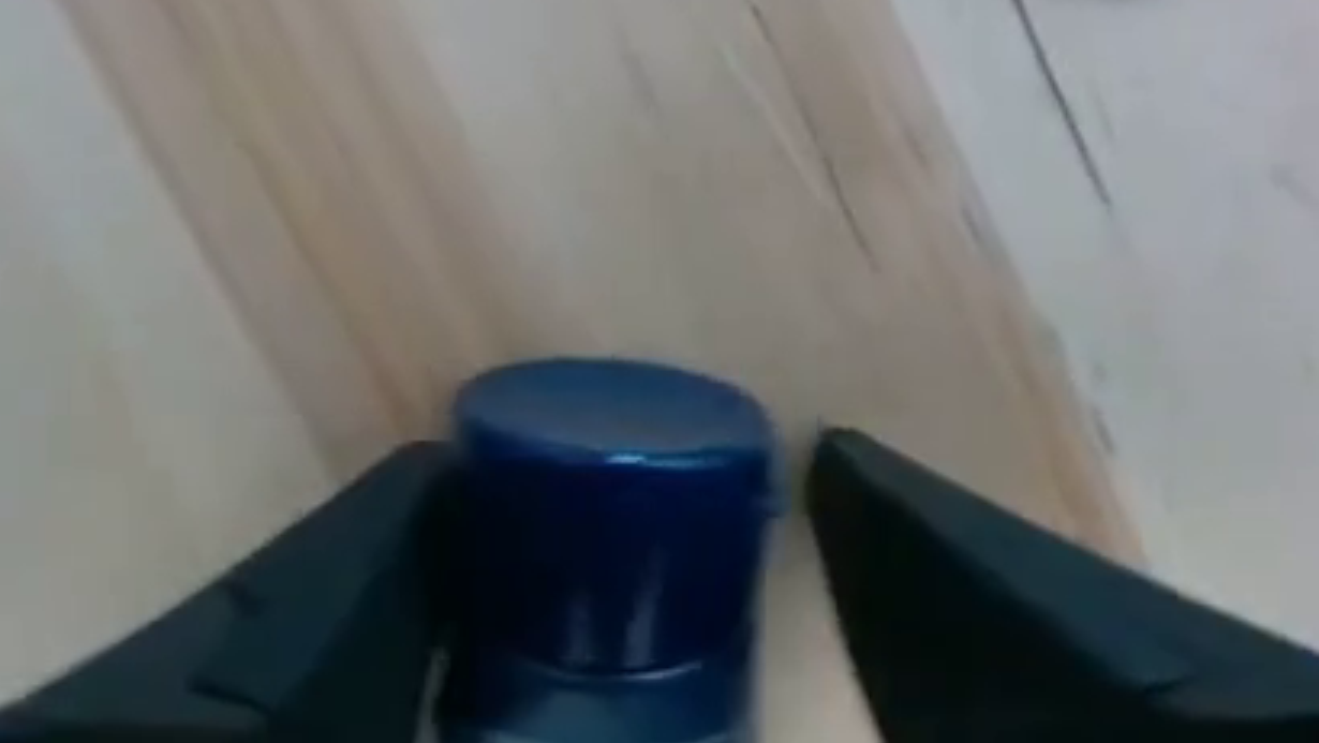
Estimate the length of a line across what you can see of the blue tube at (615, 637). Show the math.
Actual size ≈ 2.7 cm
Edges: (435, 627), (753, 645)
Apparent size = sqrt((753 - 435)^2 + (645 - 627)^2) = 319 px
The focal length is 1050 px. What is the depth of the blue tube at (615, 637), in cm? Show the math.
Depth = focal length * actual size / apparent size = 1050 * 2.7 / 319 = 8.9 cm
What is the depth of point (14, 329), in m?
0.097
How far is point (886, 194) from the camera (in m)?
0.092
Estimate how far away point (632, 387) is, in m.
0.092
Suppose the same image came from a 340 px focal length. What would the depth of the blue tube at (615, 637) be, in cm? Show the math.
Depth = focal length * actual size / apparent size = 340 * 2.7 / 319 = 2.9 cm
